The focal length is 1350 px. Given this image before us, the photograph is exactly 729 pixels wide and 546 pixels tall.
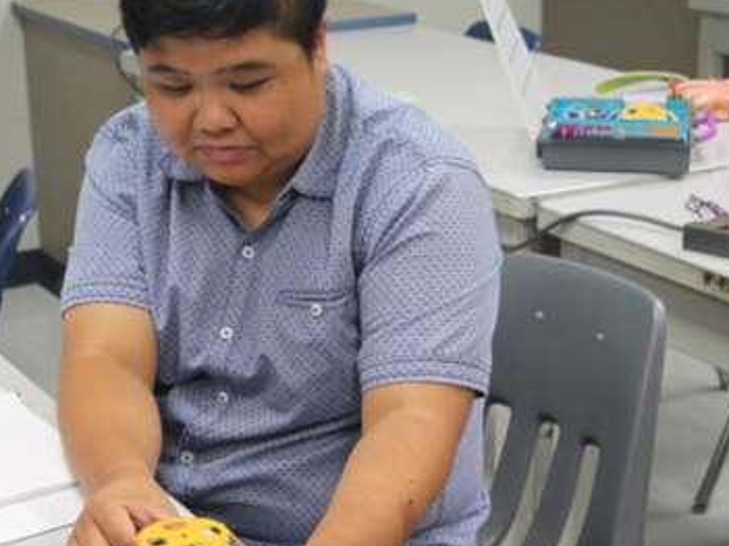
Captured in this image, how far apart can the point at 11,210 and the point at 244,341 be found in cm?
114

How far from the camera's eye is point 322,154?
1321 millimetres

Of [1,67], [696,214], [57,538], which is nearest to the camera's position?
[57,538]

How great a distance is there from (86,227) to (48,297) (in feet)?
8.85

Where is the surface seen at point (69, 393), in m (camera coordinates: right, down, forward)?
(-0.29, 0.12, 1.32)

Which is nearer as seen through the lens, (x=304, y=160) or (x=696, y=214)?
(x=304, y=160)

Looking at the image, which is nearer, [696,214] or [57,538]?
[57,538]

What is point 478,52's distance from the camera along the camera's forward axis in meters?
3.36

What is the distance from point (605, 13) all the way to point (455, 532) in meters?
3.68

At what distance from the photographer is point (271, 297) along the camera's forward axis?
133cm

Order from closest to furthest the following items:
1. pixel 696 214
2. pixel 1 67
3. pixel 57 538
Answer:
1. pixel 57 538
2. pixel 696 214
3. pixel 1 67

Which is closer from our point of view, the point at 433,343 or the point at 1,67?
the point at 433,343

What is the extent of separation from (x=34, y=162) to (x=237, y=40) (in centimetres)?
307

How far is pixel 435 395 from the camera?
1234 millimetres

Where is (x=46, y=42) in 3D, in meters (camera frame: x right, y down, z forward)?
(-0.90, -0.65, 3.86)

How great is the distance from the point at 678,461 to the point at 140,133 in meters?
1.83

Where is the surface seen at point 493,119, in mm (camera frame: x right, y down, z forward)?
(248, -296, 2631)

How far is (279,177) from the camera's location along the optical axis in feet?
4.44

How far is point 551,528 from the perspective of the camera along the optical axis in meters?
1.67

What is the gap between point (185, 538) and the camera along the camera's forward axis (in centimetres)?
104

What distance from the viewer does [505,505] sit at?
5.70 ft

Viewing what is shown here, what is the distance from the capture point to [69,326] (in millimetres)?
1389

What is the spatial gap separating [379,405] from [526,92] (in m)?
1.27
